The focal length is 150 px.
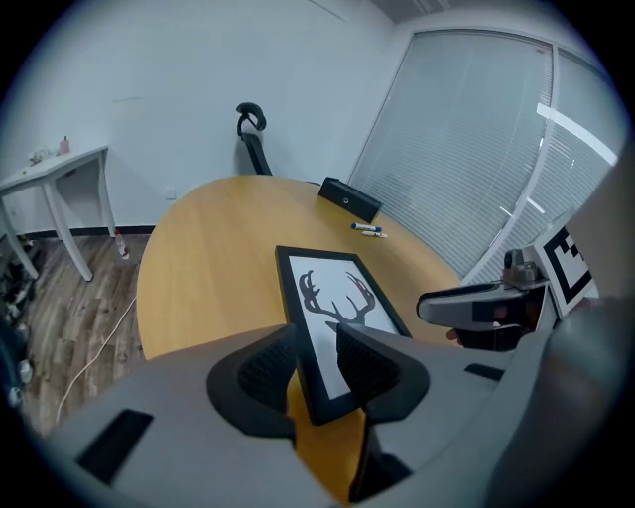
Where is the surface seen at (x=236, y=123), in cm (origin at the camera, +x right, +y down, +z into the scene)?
(-60.1, -95.2, 81.6)

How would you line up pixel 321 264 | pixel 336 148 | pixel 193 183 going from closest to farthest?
pixel 321 264 → pixel 193 183 → pixel 336 148

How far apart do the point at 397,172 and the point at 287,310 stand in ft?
3.88

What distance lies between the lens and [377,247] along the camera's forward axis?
393mm

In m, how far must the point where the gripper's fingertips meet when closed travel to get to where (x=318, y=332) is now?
0.04

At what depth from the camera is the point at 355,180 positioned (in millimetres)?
1264

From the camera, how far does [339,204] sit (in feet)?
1.90

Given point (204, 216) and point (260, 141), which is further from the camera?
point (260, 141)

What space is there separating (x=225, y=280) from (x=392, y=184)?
3.868 ft

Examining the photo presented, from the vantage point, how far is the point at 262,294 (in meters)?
0.16

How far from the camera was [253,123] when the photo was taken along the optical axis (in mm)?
732

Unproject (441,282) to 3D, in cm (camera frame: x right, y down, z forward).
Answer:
(39.2, 9.5, 39.7)

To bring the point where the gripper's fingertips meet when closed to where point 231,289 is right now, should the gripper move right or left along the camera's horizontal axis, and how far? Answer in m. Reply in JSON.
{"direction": "left", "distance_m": 0.104}

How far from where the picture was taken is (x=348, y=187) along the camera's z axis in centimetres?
64.5

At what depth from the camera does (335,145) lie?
1.23m

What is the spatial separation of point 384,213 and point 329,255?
0.98 metres

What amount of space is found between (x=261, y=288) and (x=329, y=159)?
4.868 ft

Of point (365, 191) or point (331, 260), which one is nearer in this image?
point (331, 260)

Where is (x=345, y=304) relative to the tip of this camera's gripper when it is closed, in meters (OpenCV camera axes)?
(0.026, 0.011, 0.069)

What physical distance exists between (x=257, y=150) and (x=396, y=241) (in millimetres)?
822

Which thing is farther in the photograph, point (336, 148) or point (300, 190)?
point (336, 148)

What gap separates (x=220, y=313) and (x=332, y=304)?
0.12 metres

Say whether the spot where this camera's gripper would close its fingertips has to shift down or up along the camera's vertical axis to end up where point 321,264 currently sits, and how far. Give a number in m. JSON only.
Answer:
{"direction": "up", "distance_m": 0.036}

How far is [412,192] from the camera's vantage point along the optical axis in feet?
2.85

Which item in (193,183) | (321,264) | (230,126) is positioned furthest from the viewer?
(193,183)

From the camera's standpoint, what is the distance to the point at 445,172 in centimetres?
67.1

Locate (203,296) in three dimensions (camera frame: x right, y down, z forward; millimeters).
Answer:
(-120, 46, 131)
